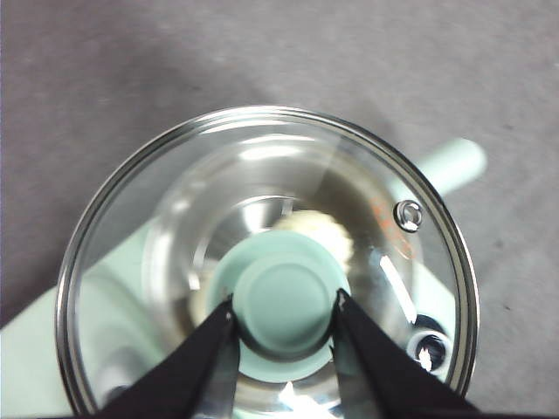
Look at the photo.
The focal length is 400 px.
Q1. Tell me how far into the scene point (45, 290) sits, measured from the camera. A rough figure will do. Say it as you would aloud.
A1. thirty-four centimetres

Q2. Okay, point (534, 229) versus point (273, 154): which one's closer to the camera?
A2. point (273, 154)

Q3. Tell me the distance between the camera and point (171, 331). A rough figure will do. Say it as you would aloud.
A3. sixteen centimetres

Q4. In this picture, how far from the camera is point (507, 90)? A rough figure will do. Say it as you would aloud.
A4. forty-three centimetres

Q5. Along the viewing direction, how far away is point (55, 204)? A rough figure will do. Say it as you would aloud.
A5. thirty-five centimetres

Q6. Looking at this photo, what's the depth of point (348, 186)? A rough figure will do. Say it as you would aloud.
A6. seventeen centimetres

Q7. what's the real distance point (45, 290) to point (507, 90)
A rough figure will do. Say it as you would aloud.
A7. forty-nine centimetres

